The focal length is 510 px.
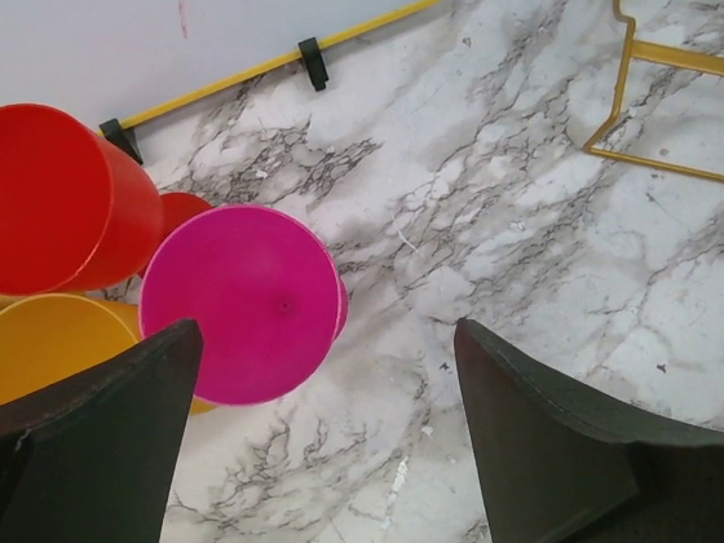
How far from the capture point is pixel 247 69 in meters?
0.36

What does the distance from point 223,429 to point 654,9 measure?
1.477ft

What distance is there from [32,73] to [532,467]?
1.226 feet

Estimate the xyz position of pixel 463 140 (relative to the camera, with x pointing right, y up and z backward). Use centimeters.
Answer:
(7.5, 9.8, -37.8)

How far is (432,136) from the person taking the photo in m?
0.38

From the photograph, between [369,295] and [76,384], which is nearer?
[76,384]

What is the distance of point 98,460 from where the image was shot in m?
0.09

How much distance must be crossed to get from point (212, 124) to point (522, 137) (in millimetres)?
235

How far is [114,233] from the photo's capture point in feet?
0.71

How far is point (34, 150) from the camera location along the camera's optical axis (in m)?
0.23

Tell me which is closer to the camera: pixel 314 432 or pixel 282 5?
pixel 282 5

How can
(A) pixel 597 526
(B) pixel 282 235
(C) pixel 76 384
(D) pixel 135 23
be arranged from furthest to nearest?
(D) pixel 135 23
(B) pixel 282 235
(C) pixel 76 384
(A) pixel 597 526

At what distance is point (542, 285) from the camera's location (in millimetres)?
369

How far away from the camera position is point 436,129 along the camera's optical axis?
0.38m

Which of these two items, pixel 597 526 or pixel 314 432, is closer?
pixel 597 526

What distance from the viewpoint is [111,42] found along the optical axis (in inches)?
12.64

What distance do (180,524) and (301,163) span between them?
0.911 ft

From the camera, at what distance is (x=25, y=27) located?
0.992 feet

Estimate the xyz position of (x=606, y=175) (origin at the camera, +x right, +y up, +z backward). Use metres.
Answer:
(0.180, 0.071, -0.374)

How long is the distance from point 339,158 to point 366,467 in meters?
0.23

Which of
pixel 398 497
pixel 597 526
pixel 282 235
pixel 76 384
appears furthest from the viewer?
pixel 398 497

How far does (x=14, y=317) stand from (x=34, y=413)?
0.544 feet

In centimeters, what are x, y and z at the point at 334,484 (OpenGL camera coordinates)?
(-2.0, -15.2, -36.1)
